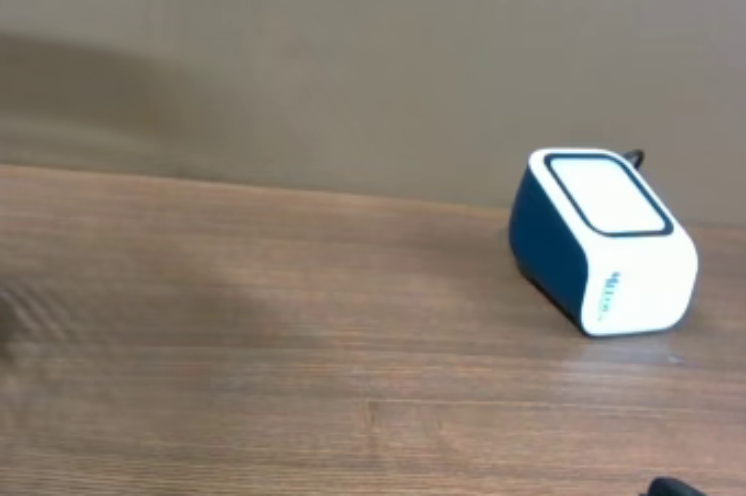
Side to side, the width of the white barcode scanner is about 99 millimeters.
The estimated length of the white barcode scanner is 142 millimeters.
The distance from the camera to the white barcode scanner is 453 millimeters.
